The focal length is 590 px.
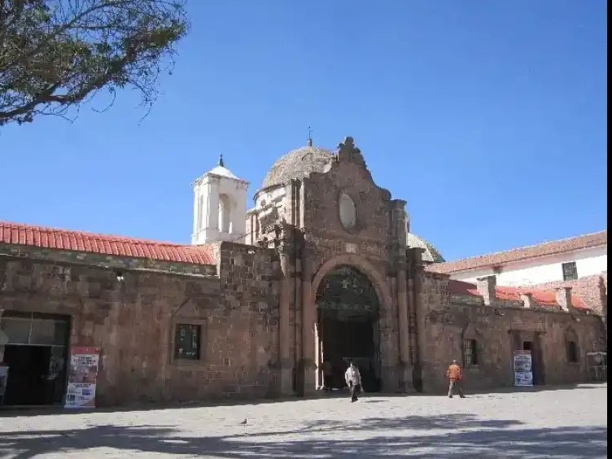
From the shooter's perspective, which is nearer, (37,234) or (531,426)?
(531,426)

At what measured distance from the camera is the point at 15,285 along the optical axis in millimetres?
14556

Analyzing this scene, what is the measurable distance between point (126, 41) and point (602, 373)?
2914 centimetres

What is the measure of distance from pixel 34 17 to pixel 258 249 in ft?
37.1

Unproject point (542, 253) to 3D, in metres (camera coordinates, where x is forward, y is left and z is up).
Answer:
(35.50, -14.08, -1.43)

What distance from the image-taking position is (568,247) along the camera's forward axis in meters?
34.1

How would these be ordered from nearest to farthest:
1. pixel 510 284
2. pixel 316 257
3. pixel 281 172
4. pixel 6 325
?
pixel 6 325, pixel 316 257, pixel 281 172, pixel 510 284

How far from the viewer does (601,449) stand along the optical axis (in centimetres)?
825

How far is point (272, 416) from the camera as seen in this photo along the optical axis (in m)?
13.4

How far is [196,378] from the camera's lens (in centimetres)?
1708

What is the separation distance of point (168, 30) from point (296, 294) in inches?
451

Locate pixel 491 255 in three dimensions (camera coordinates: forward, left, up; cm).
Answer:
(3842, -1197, -172)

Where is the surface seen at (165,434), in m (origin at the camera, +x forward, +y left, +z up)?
(10.22, 2.47, -3.61)

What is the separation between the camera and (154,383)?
53.3ft

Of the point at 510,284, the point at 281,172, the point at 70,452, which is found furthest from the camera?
the point at 510,284

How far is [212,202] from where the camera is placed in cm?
3145

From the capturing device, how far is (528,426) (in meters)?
11.4

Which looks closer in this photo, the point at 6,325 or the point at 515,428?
the point at 515,428

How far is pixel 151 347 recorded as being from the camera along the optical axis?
16410 millimetres

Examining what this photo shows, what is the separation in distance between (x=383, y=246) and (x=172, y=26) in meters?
14.2

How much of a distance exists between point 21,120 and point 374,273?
14.7m

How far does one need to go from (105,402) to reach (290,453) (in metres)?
9.08

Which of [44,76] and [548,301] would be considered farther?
[548,301]
